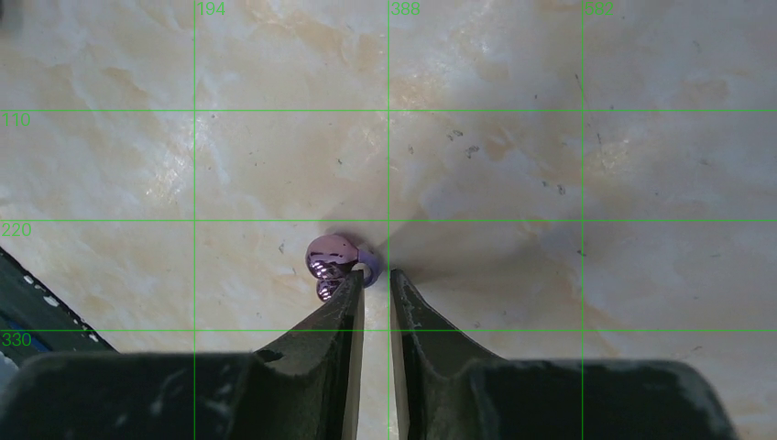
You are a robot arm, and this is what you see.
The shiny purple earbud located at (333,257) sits 1.8 centimeters from the gripper's fingertips.
